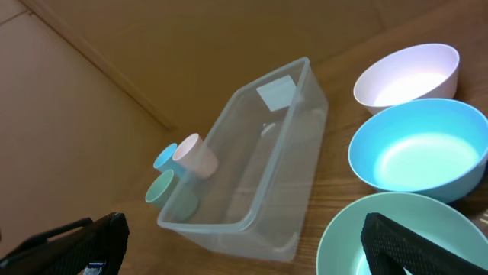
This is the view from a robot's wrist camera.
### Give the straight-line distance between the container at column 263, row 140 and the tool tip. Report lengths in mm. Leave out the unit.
421

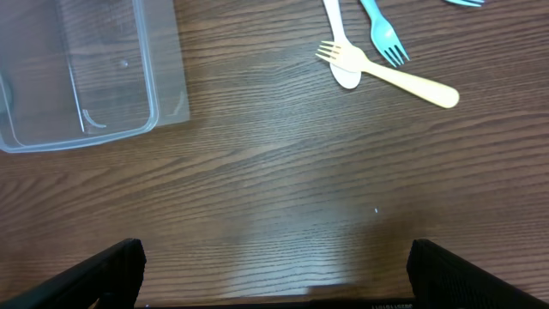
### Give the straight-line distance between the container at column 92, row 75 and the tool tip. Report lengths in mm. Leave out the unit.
390

